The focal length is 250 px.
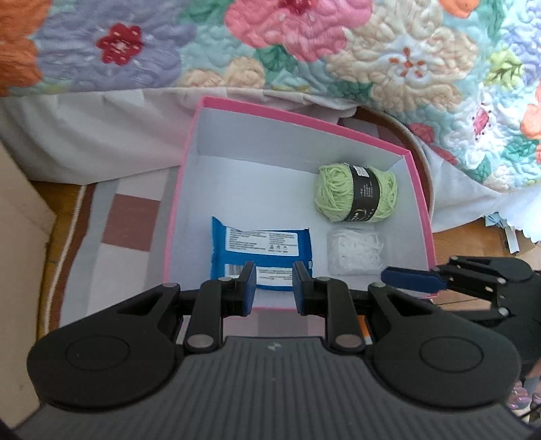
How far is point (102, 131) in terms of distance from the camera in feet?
0.75

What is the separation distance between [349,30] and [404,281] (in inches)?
9.57

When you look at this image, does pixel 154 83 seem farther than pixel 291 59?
No

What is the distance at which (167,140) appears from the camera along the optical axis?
0.945ft

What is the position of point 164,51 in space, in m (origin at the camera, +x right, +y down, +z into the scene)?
(-0.108, -0.158, 0.203)

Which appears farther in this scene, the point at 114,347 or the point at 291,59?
the point at 291,59

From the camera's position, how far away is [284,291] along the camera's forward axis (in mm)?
294

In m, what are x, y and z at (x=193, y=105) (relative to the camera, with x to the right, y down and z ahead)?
(-0.092, -0.121, 0.270)

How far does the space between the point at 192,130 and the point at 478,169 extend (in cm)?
40.2

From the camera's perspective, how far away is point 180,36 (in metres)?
0.20

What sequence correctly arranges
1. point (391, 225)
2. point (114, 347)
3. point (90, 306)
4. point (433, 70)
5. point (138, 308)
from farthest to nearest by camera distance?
point (391, 225) > point (90, 306) > point (433, 70) > point (138, 308) > point (114, 347)

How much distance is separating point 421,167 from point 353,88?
0.17 m

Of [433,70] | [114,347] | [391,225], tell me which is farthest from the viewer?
[391,225]

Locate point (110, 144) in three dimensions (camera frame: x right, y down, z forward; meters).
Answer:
(-0.186, -0.075, 0.243)

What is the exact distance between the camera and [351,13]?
182 millimetres

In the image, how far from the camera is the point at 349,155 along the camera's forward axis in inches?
12.89

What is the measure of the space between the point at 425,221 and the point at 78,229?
0.43 m

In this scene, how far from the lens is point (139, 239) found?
270mm

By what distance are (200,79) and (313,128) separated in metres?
0.14

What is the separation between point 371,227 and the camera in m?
0.37

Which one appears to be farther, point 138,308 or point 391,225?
point 391,225

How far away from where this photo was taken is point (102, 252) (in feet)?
0.81

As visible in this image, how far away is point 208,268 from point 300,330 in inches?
5.19
